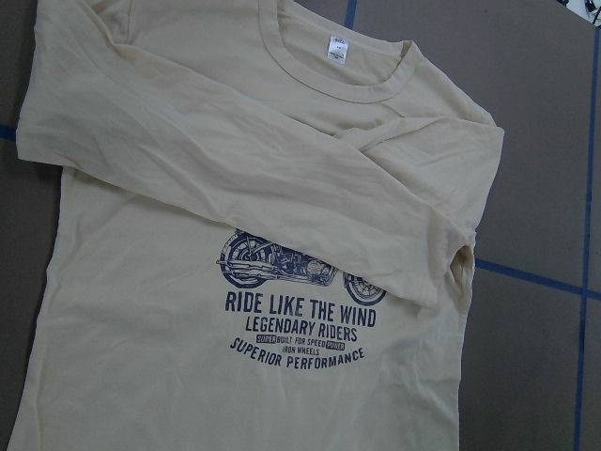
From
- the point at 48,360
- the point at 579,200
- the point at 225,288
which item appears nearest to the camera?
the point at 48,360

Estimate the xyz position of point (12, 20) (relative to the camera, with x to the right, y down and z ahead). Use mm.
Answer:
(-222, -160, 334)

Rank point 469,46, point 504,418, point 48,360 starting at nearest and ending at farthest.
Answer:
point 48,360
point 504,418
point 469,46

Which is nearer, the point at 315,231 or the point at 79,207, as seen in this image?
the point at 79,207

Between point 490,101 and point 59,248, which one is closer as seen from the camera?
point 59,248

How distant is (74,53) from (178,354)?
25.6 cm

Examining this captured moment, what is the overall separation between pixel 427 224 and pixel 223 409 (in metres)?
0.272

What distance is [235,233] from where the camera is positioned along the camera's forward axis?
0.385 metres

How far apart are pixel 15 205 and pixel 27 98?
83mm

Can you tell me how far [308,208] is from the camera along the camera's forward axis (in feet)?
1.354

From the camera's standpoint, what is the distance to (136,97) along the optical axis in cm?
36.3

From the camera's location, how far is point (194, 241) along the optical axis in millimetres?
369

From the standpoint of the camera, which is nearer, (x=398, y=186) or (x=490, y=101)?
(x=398, y=186)

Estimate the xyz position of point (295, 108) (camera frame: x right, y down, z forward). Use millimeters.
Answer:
(-6, -117, 427)

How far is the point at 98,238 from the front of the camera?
1.109 feet

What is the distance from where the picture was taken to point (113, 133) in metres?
0.350

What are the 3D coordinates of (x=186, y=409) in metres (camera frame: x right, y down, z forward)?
(-0.092, 0.145, 0.350)

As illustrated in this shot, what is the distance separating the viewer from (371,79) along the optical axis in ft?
1.537

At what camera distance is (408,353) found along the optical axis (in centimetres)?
44.3

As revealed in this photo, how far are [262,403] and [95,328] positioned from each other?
15.0 centimetres

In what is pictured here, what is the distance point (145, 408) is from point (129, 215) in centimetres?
15.1

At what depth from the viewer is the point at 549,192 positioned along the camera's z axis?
0.564 meters

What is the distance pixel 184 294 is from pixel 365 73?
11.60 inches
